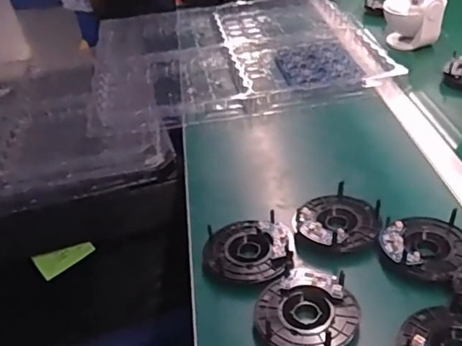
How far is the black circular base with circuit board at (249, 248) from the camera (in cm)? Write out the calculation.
Endpoints: (203, 248), (295, 248)
Actual size: about 10.5 cm
Apparent size = 295 - 203 = 92 px
Focal length: about 490 px
Distance = focal length * actual size / apparent size = 490 * 10.5 / 92 = 55.9 cm
